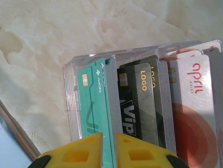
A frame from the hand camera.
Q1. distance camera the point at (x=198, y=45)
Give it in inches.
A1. Around 4.2 in.

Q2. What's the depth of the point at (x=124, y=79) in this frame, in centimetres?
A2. 12.5 cm, roughly.

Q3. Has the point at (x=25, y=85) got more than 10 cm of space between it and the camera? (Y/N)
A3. Y

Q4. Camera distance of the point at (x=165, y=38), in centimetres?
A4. I'd estimate 17.4 cm.

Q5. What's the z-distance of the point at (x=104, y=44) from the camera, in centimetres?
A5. Around 16.7 cm.

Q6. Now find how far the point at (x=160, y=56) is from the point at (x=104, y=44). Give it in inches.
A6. About 2.9 in.

